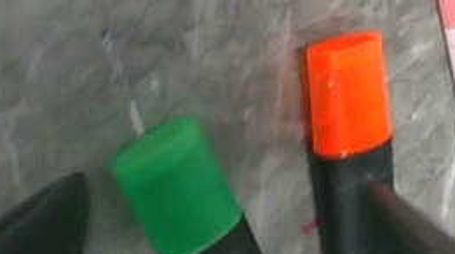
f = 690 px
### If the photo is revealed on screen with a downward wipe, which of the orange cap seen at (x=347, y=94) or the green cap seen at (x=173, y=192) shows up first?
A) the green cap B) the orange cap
B

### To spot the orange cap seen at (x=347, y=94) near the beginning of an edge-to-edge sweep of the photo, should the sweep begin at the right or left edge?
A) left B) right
B

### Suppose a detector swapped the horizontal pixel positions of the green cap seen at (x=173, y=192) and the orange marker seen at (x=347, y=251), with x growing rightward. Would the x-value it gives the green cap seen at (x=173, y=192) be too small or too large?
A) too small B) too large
B

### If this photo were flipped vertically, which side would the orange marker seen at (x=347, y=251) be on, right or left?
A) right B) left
A

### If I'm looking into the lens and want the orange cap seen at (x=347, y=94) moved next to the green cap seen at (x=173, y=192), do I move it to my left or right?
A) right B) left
A

